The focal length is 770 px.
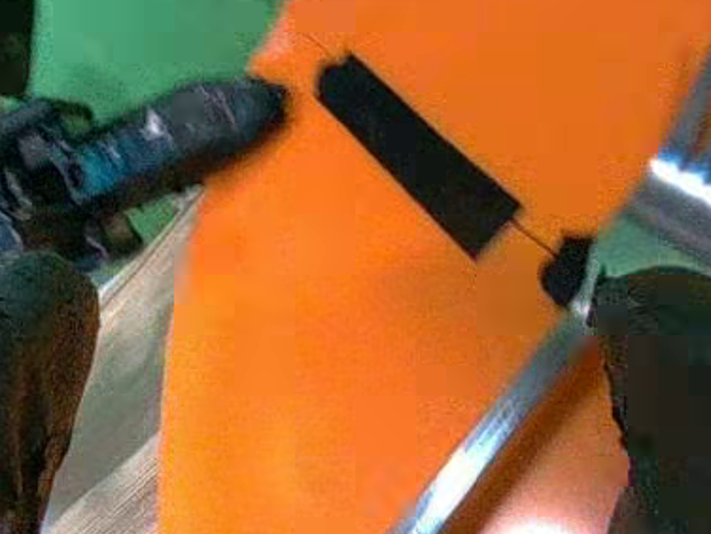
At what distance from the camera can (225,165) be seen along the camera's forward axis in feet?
0.788

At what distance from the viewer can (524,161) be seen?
0.194 m

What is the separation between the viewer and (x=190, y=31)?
378 millimetres

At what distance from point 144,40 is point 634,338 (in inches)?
13.33

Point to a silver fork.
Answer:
(579,341)

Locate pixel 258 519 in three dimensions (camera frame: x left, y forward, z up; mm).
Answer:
(26, 205, -67)

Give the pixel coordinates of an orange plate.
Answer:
(333, 396)

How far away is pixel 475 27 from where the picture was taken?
208 millimetres

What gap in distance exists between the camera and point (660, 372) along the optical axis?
0.085 m

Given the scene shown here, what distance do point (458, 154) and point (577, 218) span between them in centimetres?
4.0

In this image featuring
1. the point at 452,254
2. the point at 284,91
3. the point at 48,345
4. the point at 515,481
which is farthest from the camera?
the point at 284,91

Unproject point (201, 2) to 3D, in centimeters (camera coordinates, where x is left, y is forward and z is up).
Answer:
(7.7, 37.4, 13.2)

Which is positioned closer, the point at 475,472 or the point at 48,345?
the point at 48,345

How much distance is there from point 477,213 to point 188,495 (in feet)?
0.372

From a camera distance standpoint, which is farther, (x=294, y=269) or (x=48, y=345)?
(x=294, y=269)

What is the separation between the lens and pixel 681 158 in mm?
160

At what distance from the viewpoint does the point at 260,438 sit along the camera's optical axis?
0.218m

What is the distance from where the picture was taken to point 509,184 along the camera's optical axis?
196 mm

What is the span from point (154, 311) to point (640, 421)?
299mm
